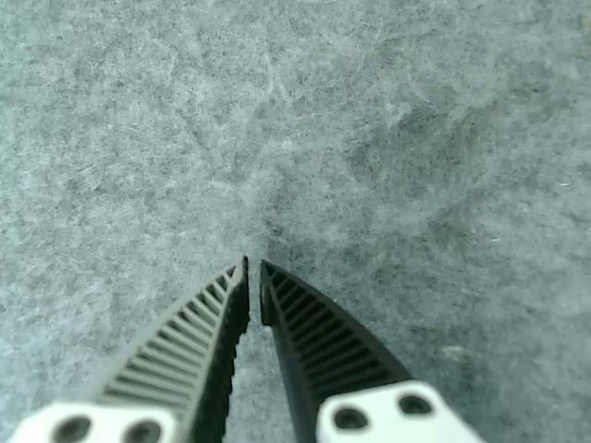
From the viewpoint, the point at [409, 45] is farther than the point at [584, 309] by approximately 3.0 cm.
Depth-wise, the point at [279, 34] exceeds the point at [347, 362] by 8.7 cm.
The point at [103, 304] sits 14.9 cm from the camera.
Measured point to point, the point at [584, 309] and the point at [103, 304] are 16.9 cm apart.
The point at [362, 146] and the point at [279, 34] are 6.3 cm apart.
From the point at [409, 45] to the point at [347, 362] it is 13.9 cm.
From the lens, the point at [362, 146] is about 16.3 cm away.
